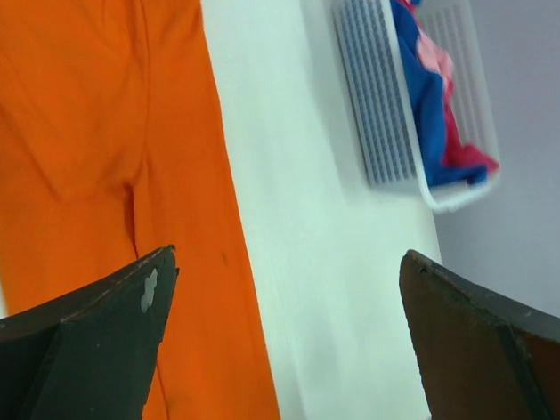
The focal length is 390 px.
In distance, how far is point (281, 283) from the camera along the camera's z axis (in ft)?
1.423

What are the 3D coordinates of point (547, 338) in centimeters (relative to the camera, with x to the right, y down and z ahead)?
(4.7, 2.2, 6.6)

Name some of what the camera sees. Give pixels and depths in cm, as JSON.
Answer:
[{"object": "orange t-shirt", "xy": [79, 129], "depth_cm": 30.9}]

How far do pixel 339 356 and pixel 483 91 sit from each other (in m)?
0.477

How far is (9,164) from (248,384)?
29.0cm

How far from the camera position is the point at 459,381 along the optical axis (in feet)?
0.315

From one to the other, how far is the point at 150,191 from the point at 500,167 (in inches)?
22.58

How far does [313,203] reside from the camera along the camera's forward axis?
481 mm

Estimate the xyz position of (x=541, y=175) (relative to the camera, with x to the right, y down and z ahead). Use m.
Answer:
(0.416, -0.054, 0.601)

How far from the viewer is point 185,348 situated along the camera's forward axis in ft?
1.134

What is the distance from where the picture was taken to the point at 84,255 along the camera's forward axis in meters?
0.303

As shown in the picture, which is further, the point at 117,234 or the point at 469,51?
the point at 469,51

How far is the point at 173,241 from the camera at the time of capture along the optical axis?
0.353m

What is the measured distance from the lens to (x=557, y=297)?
615 millimetres

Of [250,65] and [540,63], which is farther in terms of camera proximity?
[540,63]

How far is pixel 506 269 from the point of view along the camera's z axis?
665mm

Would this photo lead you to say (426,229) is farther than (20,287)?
Yes

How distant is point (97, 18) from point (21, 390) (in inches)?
13.46
